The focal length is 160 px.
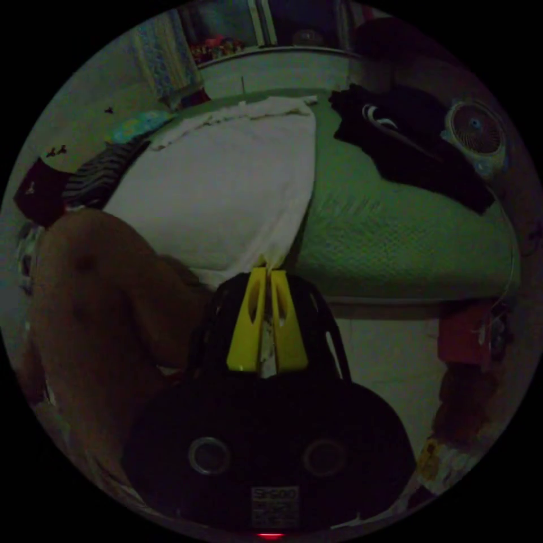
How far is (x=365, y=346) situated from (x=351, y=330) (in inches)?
3.77

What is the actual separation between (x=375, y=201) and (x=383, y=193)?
2.4cm

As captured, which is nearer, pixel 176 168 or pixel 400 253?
pixel 400 253

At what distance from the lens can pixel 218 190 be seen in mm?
225

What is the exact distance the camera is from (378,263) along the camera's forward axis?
20.2 centimetres

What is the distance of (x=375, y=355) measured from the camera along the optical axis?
53.0cm

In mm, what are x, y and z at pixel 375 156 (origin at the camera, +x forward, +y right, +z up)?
(186, 172, 198)

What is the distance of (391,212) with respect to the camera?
0.576 ft

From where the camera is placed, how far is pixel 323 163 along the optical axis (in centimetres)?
20.8

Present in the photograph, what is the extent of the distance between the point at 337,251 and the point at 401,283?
132 mm

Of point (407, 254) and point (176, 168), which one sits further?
point (176, 168)

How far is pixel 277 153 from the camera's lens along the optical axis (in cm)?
22.7

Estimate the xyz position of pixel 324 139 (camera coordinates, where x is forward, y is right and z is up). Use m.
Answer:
(0.225, 0.098, 0.255)

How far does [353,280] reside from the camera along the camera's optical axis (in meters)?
0.237

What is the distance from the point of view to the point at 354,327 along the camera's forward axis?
587 mm

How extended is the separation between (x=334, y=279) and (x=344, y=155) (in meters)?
0.213

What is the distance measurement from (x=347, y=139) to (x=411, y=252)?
9.00 inches

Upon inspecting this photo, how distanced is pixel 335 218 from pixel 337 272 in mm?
83

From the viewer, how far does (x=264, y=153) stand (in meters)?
0.232

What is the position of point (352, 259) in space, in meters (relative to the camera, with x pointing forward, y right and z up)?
(0.212, 0.115, 0.023)
